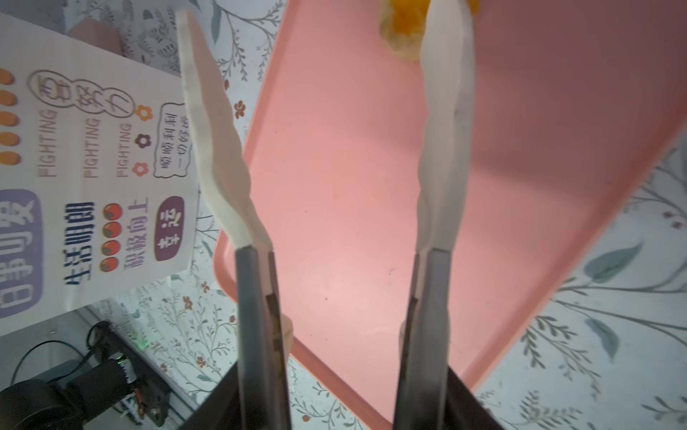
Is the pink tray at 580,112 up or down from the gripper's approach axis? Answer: It's up in the gripper's frame.
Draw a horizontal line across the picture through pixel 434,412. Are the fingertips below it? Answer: No.
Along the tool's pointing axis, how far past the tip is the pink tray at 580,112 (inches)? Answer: 3.5 in more.
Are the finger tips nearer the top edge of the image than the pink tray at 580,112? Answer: No.
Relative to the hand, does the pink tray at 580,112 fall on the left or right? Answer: It's right for the pink tray at 580,112.
